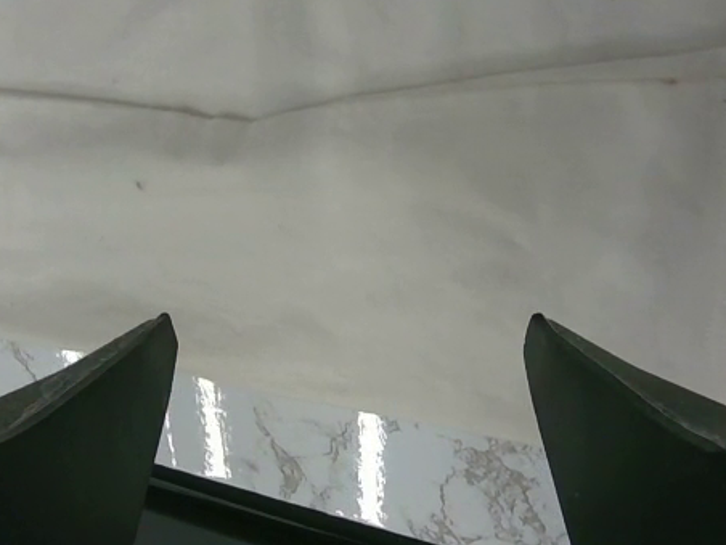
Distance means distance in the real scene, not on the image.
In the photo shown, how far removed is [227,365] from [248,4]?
15.6 cm

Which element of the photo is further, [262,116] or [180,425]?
[180,425]

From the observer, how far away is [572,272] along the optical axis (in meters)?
0.213

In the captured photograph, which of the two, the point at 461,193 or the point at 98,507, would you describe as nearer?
the point at 98,507

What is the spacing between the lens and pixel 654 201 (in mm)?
194

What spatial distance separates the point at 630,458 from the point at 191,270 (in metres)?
0.212

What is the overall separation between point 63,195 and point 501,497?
232 mm

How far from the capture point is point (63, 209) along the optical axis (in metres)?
0.284

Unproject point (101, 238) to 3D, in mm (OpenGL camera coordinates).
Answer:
(-119, 15, -283)

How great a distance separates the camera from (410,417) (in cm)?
26.2

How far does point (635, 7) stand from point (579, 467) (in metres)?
0.130

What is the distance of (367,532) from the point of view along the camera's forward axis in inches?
11.79

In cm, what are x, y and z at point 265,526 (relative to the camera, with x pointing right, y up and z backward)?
(-5.0, -12.9, -32.3)

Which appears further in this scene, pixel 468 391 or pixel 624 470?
pixel 468 391

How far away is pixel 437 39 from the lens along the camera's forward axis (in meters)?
0.197

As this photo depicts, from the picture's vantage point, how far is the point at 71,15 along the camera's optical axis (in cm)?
24.0

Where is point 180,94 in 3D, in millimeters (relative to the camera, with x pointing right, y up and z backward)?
(-70, 69, -237)

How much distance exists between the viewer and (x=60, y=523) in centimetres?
9.4

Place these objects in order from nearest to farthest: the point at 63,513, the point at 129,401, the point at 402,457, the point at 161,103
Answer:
the point at 63,513 → the point at 129,401 → the point at 161,103 → the point at 402,457

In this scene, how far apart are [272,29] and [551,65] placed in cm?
9.5

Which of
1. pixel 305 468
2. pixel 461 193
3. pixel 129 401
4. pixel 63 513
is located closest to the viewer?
pixel 63 513

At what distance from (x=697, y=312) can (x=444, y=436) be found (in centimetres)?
10.8

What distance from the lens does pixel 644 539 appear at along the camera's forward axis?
9.2 cm
